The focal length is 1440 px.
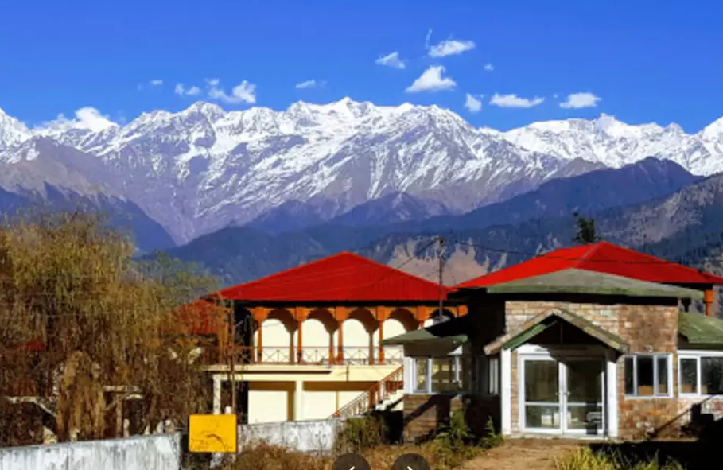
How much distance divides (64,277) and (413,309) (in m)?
28.5

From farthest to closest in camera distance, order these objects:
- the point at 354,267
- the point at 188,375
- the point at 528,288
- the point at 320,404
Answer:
the point at 354,267 > the point at 320,404 > the point at 188,375 > the point at 528,288

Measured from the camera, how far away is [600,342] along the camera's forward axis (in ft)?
123

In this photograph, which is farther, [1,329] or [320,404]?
[320,404]

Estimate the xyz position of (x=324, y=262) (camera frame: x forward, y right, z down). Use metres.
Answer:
(78.07, -1.99, 1.51)

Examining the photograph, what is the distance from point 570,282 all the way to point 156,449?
483 inches

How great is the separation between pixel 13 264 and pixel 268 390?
2385 cm

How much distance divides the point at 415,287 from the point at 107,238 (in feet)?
89.4

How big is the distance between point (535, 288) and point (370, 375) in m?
25.6

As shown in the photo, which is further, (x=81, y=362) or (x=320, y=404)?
(x=320, y=404)

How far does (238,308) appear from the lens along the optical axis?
69324 millimetres

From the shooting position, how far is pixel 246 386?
64.2 meters

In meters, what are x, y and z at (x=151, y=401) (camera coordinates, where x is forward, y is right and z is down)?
(43.47, -6.35, 5.03)

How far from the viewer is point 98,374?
41547 mm

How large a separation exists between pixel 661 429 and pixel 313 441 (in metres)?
10.6

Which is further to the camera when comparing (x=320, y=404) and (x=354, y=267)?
(x=354, y=267)

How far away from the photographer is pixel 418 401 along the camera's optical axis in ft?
144

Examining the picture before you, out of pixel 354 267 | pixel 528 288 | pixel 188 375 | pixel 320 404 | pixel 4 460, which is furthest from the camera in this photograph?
pixel 354 267

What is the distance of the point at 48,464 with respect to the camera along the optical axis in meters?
30.5

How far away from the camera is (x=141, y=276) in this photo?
44.9m

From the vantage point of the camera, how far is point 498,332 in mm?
39496

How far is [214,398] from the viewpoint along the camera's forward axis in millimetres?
54367

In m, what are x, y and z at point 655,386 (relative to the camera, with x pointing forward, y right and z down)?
(38.68, 7.93, 4.07)
